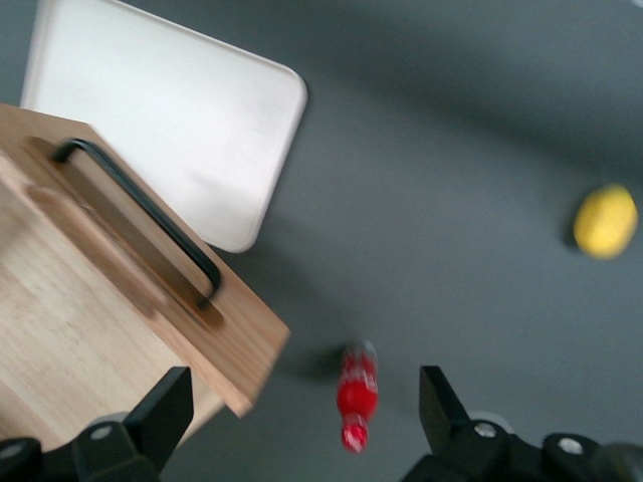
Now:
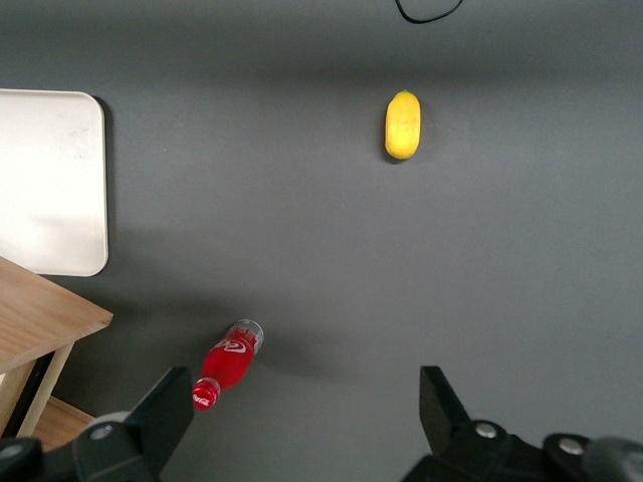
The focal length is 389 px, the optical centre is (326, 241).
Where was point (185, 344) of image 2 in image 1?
[296, 343]
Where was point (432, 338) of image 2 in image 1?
[532, 416]
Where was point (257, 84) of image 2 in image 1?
[469, 123]
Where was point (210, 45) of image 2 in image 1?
[438, 65]
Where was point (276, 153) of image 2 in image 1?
[460, 197]
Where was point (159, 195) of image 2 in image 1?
[326, 196]
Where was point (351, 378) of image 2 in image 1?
hidden
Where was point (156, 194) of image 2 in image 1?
[323, 194]
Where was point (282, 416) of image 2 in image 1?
hidden
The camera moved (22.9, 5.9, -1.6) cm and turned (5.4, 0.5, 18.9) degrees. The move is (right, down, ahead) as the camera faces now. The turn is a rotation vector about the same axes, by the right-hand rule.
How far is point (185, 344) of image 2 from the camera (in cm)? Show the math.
In image 1: (296, 343)
Lens distortion: small
Corrected for the turn = (296, 343) rotated by (-5.4, -0.5, -18.9) degrees = (334, 388)
Disparity in x = 334 - 185 = 149 px
Pixels from centre = 334 - 326 = 8 px
Depth = (focal length * move right - pixels from centre * move ahead) / disparity = (389 * 22.9 - 8 * (-1.6)) / 149 = (8908.1 - (-12.8)) / 149 = 8920.9 / 149 = 59.9 cm
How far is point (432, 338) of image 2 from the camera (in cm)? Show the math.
In image 1: (532, 416)
Lens distortion: small
Corrected for the turn = (532, 416) rotated by (-5.4, -0.5, -18.9) degrees = (589, 380)
Disparity in x = 589 - 432 = 157 px
Pixels from centre = 589 - 326 = 263 px
Depth = (focal length * move right - pixels from centre * move ahead) / disparity = (389 * 22.9 - 263 * (-1.6)) / 157 = (8908.1 - (-420.8)) / 157 = 9328.9 / 157 = 59.4 cm
